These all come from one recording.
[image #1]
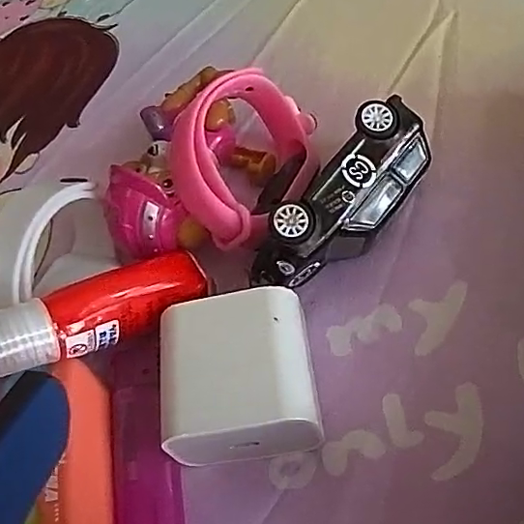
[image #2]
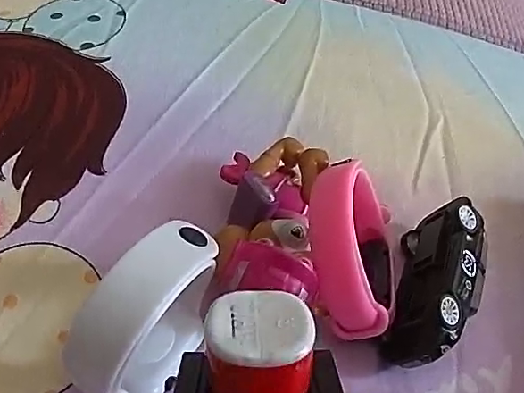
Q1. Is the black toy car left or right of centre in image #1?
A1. right

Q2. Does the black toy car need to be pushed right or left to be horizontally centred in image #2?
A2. left

